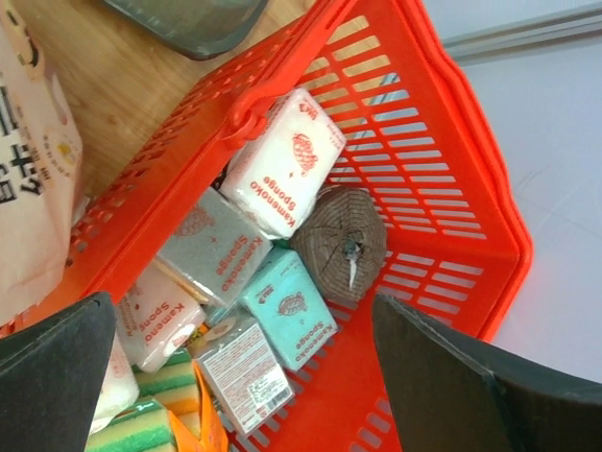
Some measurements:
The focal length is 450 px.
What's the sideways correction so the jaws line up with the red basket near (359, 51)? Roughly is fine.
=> Around 3 in right.
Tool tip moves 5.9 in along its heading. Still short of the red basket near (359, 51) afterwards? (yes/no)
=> yes
